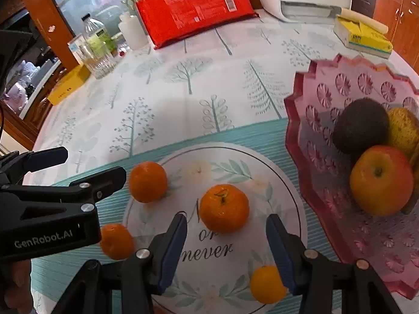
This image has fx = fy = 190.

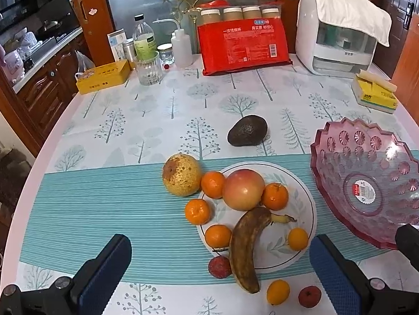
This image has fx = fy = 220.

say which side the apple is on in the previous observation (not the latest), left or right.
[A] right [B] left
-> [A] right
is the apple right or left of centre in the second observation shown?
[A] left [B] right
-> [B] right
